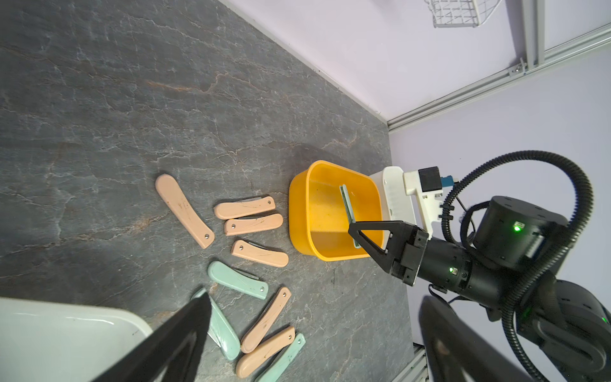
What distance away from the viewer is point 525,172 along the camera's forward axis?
0.578 metres

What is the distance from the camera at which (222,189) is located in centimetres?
31.8

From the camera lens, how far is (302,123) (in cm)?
46.7

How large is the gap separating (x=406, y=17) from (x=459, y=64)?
247 mm

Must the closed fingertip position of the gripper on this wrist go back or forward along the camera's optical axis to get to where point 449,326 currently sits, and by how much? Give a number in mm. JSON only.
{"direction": "back", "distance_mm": 19}

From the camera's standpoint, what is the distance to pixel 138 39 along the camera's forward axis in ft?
0.904

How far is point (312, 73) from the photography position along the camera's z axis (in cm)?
52.8

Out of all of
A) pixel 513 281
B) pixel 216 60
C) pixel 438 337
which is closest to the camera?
pixel 438 337

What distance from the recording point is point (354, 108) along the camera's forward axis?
2.126ft

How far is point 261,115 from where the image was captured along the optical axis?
1.287 ft

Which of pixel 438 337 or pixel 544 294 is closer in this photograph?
pixel 438 337

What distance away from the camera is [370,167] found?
2.129 ft

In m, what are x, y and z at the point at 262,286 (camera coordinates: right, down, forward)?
(-0.069, 0.139, 0.327)

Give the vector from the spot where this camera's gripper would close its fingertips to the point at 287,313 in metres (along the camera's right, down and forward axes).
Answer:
(-0.035, 0.145, 0.263)

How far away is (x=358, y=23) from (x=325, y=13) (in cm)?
7.9

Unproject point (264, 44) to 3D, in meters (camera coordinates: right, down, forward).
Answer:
(-0.088, -0.270, 0.430)

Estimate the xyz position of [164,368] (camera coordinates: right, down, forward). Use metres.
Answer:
(-0.046, 0.054, 0.069)

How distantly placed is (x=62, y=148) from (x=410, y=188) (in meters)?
0.395

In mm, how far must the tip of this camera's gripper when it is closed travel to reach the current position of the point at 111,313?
180

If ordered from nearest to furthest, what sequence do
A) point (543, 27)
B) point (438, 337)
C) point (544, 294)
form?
point (438, 337), point (544, 294), point (543, 27)

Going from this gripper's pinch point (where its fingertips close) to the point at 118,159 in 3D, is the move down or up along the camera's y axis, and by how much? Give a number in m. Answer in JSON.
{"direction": "up", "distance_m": 0.080}

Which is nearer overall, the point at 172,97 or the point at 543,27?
the point at 172,97

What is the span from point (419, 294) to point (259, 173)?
2.105 feet

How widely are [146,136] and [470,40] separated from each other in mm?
712

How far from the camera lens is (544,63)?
0.554 m

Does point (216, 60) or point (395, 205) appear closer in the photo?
point (216, 60)
